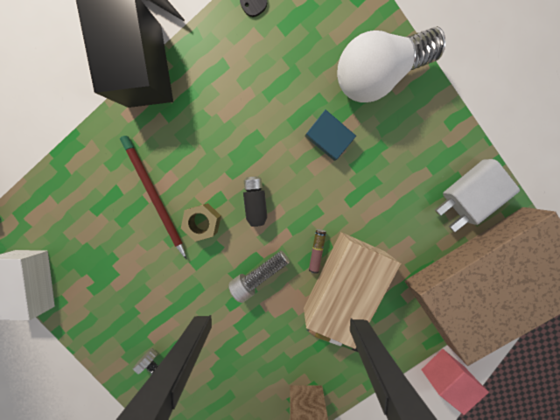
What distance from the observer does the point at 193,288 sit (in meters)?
0.263

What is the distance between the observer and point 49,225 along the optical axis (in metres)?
0.257

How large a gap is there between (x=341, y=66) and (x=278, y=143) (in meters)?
0.084

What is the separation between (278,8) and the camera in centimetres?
22.4

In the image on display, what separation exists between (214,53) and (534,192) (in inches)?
13.39

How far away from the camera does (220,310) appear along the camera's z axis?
0.266 m

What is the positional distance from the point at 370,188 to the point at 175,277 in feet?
0.736

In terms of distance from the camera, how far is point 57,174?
0.250 m

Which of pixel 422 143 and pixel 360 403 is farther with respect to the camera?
pixel 360 403

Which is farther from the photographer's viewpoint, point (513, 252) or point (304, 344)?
point (304, 344)

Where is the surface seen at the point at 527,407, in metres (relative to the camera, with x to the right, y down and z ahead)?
(1.062, 0.848, 1.049)

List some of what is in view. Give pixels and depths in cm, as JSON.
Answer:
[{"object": "plug", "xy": [255, 201], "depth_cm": 22.8}, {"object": "pen", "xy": [152, 193], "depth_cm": 24.2}, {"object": "block", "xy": [348, 288], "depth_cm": 22.1}, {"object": "bolt", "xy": [252, 280], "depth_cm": 24.0}, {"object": "bulb", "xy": [385, 61], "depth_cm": 18.1}, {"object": "nut", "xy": [193, 228], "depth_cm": 24.4}]

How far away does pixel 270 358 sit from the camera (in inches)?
10.73

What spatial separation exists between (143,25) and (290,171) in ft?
0.556

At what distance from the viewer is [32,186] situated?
0.252 meters

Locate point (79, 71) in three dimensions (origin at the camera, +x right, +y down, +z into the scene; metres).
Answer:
(-0.194, -0.134, 0.236)

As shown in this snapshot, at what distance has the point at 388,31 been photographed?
0.225 metres

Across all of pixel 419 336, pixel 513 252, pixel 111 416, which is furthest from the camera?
pixel 111 416
